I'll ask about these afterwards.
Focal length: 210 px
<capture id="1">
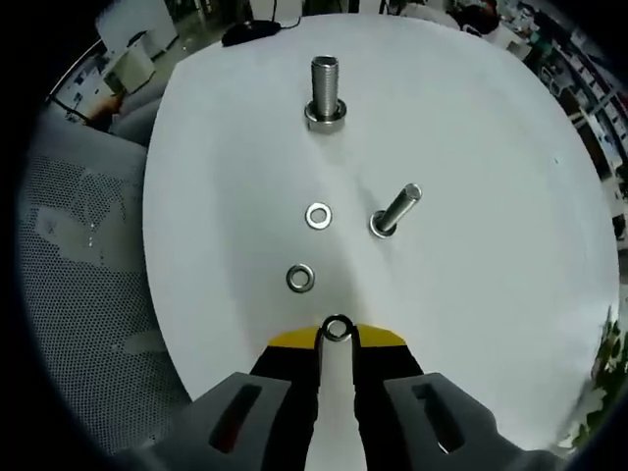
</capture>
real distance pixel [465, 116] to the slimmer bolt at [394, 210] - 19.2 centimeters
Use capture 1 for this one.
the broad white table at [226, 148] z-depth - 16.1 centimeters
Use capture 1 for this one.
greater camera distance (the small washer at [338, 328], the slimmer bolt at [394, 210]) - The small washer
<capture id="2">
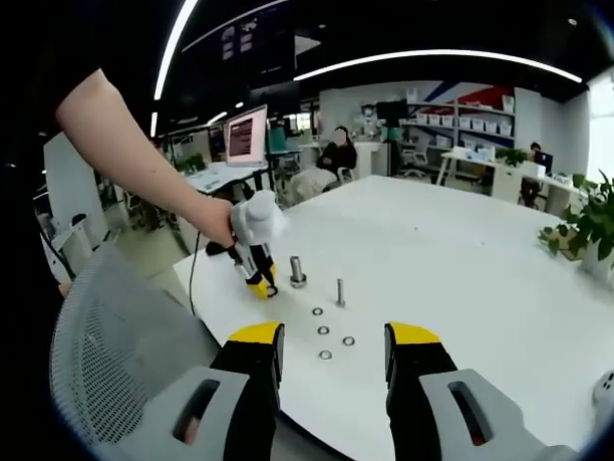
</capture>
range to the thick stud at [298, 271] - 41.1 centimeters
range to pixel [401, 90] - 412.6 centimeters
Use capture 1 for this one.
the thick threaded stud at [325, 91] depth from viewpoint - 12.5 centimeters
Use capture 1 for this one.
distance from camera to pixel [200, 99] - 18.2 centimeters
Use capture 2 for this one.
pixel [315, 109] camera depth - 551.9 centimeters
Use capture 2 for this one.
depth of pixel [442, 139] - 397.1 centimeters
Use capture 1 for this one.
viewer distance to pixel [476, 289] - 13.3 centimeters
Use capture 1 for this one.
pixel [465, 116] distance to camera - 17.6 centimeters
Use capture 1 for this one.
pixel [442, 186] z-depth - 15.3 centimeters
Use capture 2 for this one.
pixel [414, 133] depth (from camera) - 441.0 centimeters
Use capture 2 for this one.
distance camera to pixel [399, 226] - 60.6 centimeters
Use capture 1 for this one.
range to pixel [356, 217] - 14.6 centimeters
